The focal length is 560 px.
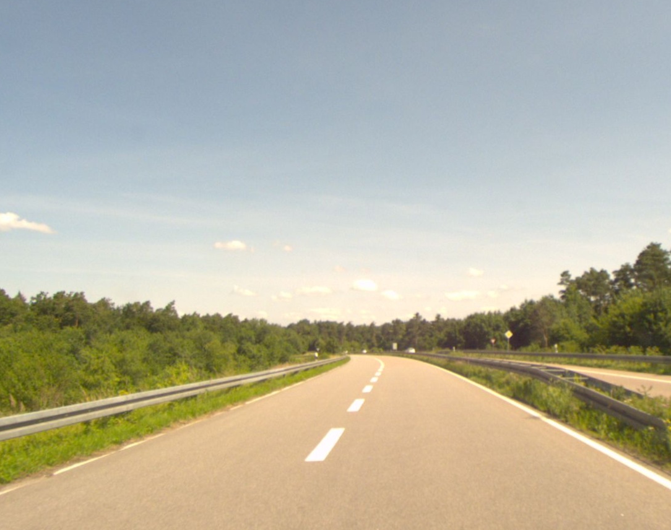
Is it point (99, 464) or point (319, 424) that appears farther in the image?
point (319, 424)

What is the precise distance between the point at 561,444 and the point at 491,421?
9.75 feet

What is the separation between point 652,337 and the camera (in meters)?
56.9

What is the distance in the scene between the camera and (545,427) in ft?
32.5

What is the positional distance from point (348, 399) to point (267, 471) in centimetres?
1005

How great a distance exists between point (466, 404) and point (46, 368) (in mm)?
48868

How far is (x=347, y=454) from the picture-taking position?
8552 millimetres

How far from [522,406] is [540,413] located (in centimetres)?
193

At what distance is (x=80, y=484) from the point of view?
763 cm

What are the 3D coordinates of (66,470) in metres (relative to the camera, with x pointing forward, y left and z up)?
(8.40, 3.83, -3.01)

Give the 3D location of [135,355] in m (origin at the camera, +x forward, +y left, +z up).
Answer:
(79.87, 26.52, -12.69)

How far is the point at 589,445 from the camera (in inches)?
318

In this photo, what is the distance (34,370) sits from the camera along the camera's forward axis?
45.7 m

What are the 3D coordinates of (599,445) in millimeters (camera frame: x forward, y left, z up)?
(7903, -4077, -2743)

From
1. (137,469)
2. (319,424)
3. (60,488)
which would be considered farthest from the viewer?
(319,424)

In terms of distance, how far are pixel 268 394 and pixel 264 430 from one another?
8.70 meters

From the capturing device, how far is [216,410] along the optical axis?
14930 millimetres

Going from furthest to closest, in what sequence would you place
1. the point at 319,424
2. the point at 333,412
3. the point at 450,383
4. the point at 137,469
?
the point at 450,383 → the point at 333,412 → the point at 319,424 → the point at 137,469

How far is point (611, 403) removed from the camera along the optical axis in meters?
9.86

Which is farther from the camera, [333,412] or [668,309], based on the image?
[668,309]

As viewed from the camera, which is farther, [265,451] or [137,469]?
[265,451]

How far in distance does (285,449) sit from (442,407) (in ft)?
20.1

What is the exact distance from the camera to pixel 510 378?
1836 centimetres
